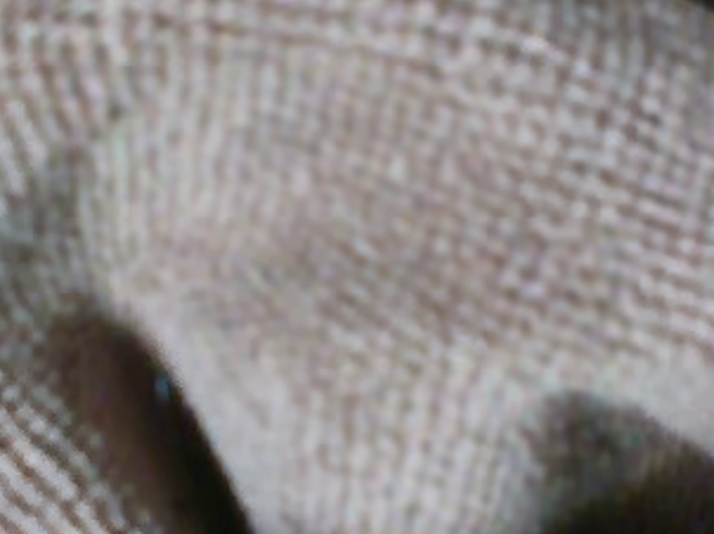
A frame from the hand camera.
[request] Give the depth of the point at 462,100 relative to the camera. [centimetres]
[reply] Approx. 7.7 cm.
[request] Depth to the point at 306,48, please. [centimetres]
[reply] Approx. 7.8 cm.
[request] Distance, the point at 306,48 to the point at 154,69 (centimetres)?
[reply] Approx. 0.8 cm.
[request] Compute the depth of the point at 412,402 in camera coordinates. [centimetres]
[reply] Approx. 8.2 cm.
